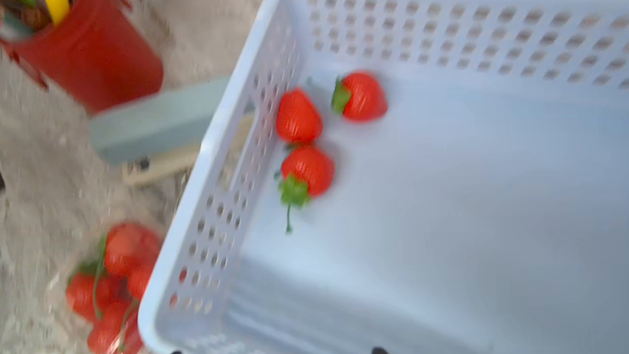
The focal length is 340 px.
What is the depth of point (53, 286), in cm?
30.9
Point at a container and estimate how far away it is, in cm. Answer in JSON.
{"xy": [94, 54], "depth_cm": 29.0}
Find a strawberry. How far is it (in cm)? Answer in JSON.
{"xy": [359, 101], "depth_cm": 27.4}
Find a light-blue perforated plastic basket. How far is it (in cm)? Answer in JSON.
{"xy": [546, 231], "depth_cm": 23.1}
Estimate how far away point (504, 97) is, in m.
0.269
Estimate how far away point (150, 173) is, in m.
0.321
